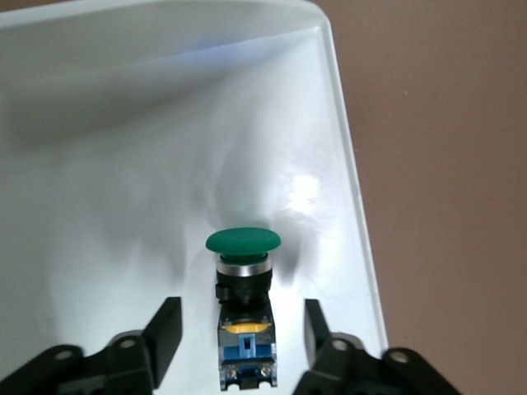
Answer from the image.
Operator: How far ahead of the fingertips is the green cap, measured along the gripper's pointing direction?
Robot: 15 mm.
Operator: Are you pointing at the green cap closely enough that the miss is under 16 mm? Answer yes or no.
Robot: No.
